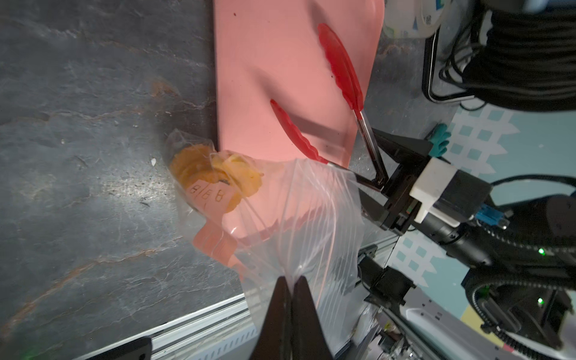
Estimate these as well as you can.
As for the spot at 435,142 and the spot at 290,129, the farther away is the spot at 435,142.
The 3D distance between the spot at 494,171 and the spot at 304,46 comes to 733 mm.
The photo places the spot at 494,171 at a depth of 611 mm.
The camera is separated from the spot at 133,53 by 141 mm.
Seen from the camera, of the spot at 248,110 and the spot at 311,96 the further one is the spot at 311,96.
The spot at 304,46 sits 217 mm from the camera.
